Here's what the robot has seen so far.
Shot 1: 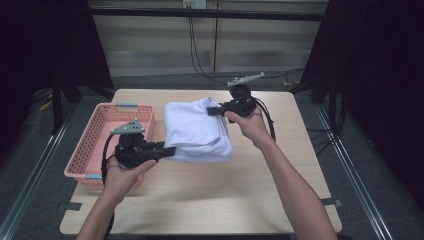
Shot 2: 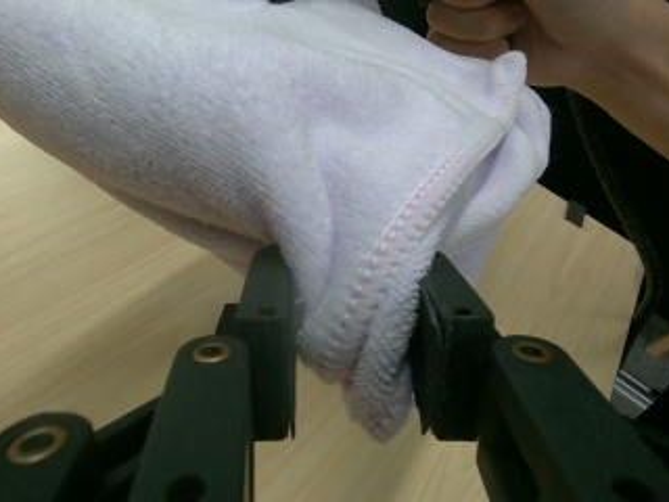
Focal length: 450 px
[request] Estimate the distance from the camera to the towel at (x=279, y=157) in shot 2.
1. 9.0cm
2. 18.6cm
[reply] 1
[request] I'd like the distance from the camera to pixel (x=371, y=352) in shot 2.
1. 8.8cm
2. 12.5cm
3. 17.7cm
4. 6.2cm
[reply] 1
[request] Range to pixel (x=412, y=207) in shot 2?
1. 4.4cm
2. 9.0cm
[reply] 2
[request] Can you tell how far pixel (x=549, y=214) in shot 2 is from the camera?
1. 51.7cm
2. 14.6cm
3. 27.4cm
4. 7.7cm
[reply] 1
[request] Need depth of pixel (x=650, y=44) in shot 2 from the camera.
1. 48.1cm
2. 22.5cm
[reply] 2
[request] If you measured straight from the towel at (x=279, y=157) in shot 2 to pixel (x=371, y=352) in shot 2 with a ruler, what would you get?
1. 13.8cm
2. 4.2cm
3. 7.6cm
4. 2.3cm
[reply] 2
